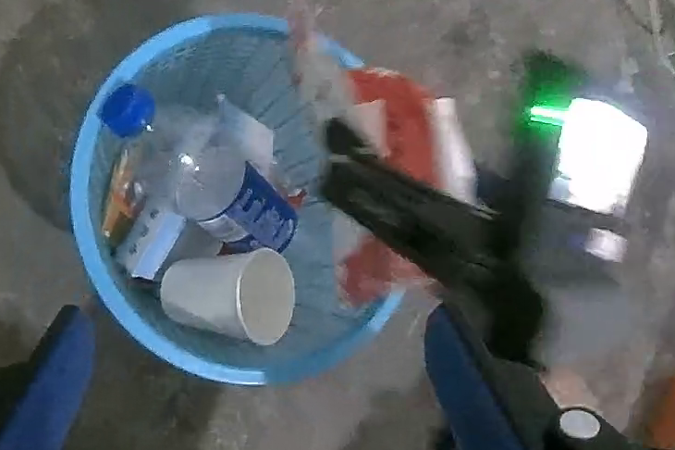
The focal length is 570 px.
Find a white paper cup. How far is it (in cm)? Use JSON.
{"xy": [235, 293], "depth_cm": 39.8}
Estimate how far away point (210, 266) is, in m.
0.42
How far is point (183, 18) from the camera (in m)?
0.61
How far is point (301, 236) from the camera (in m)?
0.52
